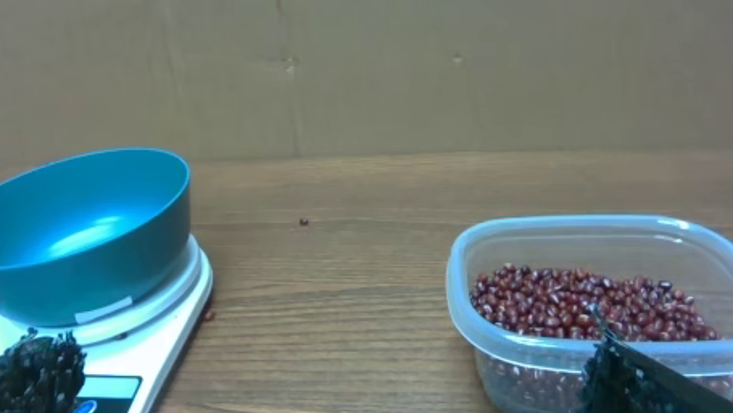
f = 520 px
Range to the spot at pixel (x=624, y=247) (millimetres)?
Estimated at 336 mm.

Tell me the distance between the camera and the spot at pixel (x=472, y=296). I need it in millimetres.
Depth: 328 mm.

I need to know: is the spot at pixel (x=102, y=142) nearer the camera than the spot at pixel (x=629, y=199) is? True or false?
false

Report the point-to-point distance between the spot at pixel (x=184, y=228) and the spot at pixel (x=583, y=18). I need it in millimetres.
Just about 443 mm.

